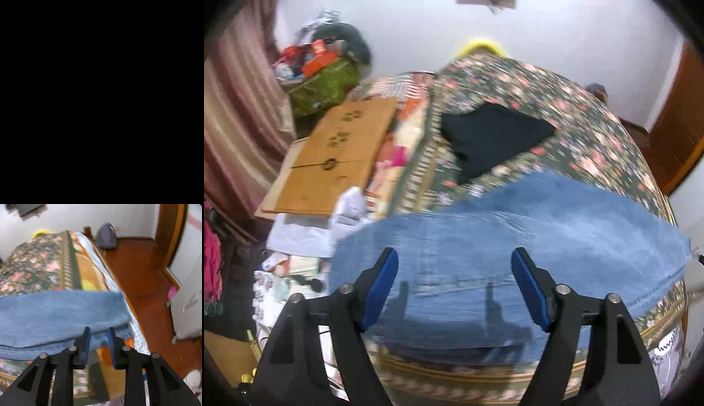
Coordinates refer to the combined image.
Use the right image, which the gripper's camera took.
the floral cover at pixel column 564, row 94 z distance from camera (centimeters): 54.7
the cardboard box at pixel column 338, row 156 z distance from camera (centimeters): 47.6
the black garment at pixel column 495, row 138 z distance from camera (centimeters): 41.5
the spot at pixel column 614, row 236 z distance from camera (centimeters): 21.1
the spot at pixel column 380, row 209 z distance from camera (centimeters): 31.3
